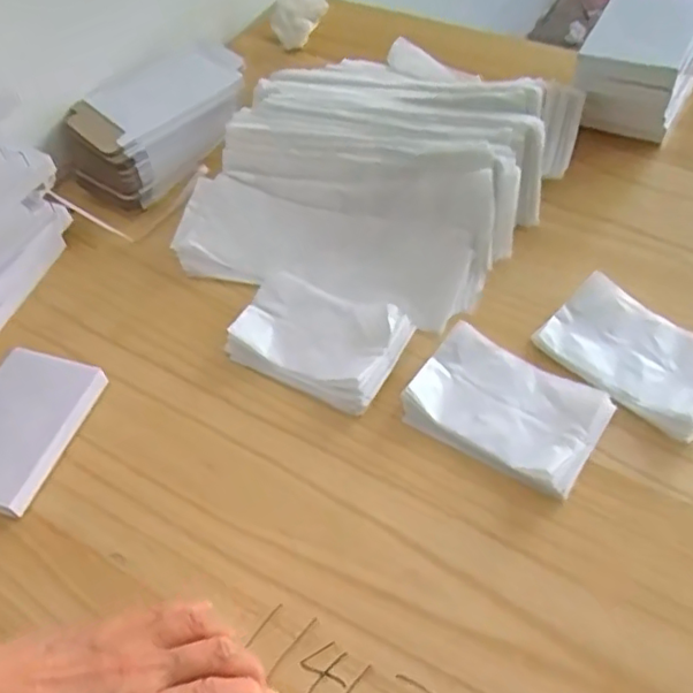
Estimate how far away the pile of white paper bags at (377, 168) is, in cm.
62.9
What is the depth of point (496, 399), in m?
0.480
